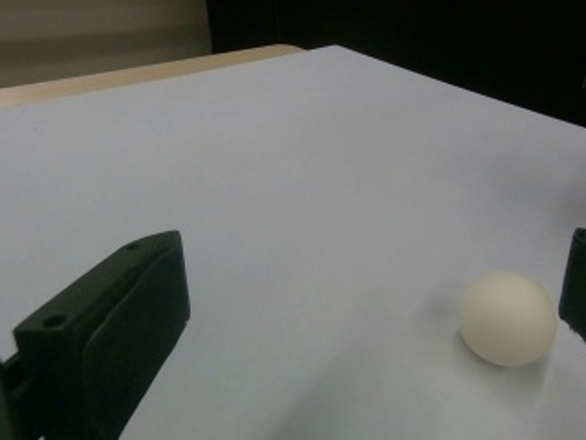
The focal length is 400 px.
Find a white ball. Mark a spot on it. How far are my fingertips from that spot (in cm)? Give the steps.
Where the fingertips would meet: pixel (367, 246), depth ≈ 11.4 cm
White ball: pixel (506, 307), depth ≈ 16.9 cm
Forward = object depth - fingertip depth = 16.9 - 11.4 = 5.5 cm
Right of the fingertips ≈ 6.4 cm
Down from the fingertips ≈ 2.9 cm
Distance = √(forward² + right² + down²) = √(5.5² + 6.4² + 2.9²) = 8.9 cm
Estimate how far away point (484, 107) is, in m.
0.441
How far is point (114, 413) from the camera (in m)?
0.061
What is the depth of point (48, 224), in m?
0.216
